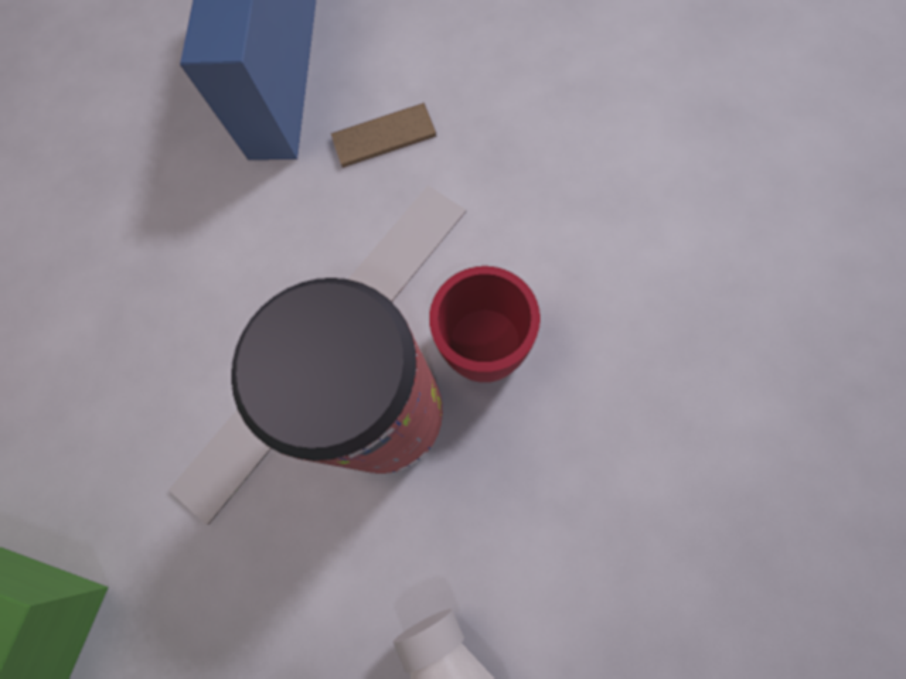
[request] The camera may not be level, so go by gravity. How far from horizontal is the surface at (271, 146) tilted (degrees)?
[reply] 90
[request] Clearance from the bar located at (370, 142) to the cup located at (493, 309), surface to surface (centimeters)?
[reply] 11.8
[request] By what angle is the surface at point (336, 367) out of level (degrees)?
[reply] 0
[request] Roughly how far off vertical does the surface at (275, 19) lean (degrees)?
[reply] 0
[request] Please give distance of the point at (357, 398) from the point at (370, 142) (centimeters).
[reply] 22.3
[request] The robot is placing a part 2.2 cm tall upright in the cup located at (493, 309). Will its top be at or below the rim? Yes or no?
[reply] yes
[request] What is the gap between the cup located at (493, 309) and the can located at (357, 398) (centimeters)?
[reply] 0.9
